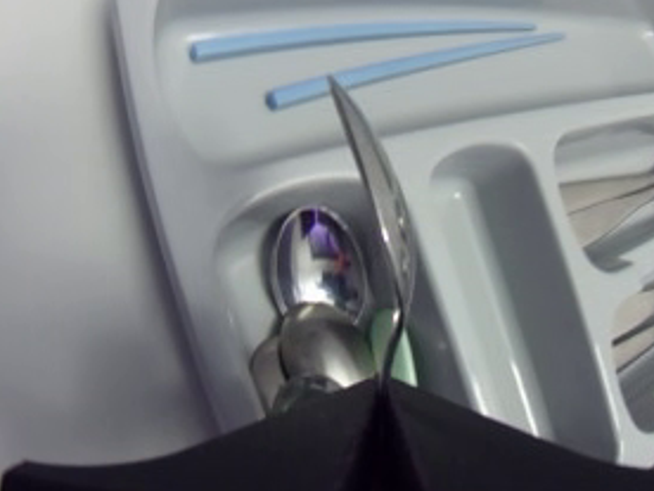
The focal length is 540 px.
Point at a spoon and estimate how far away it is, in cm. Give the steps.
Pixel: (318, 273)
Edges: (317, 302), (329, 210)
Size in pixels = √((329 − 317)² + (302 − 210)²) = 93 px
Real size ≈ 2.8 cm
Distance from the camera = focal length × real size / size in pixels = 540 × 2.8 / 93 = 16.3 cm
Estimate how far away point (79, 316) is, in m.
0.14
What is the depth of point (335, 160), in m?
0.15
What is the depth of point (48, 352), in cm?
13.5
